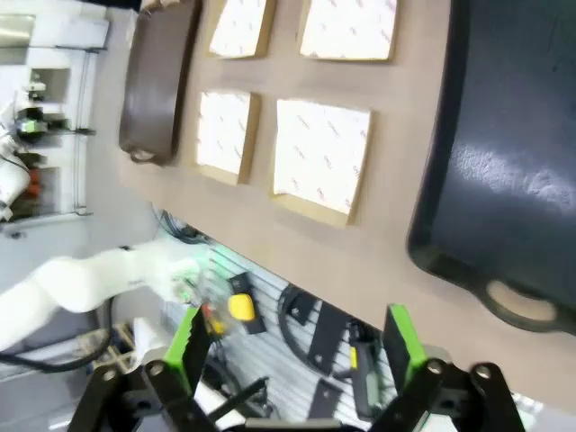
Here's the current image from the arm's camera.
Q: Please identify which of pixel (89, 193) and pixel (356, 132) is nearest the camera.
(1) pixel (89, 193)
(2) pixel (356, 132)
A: (2)
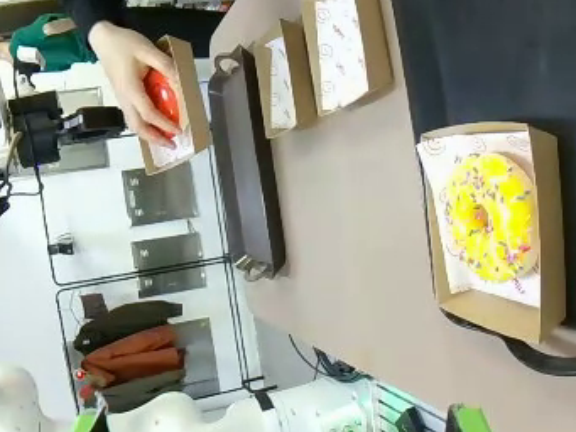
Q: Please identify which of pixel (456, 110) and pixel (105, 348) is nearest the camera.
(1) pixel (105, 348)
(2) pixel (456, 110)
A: (2)
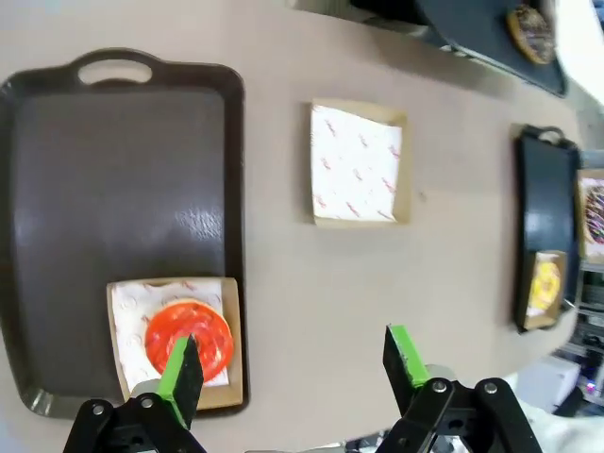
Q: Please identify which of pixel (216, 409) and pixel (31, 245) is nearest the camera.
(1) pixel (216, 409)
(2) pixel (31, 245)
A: (2)
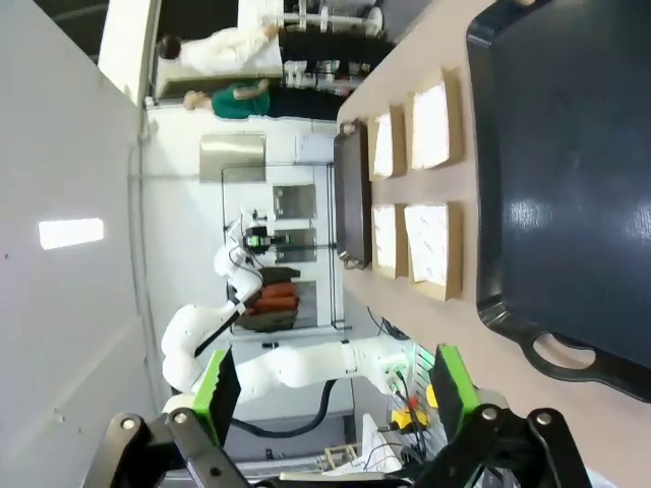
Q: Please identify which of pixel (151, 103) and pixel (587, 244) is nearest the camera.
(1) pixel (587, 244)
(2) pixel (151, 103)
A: (1)
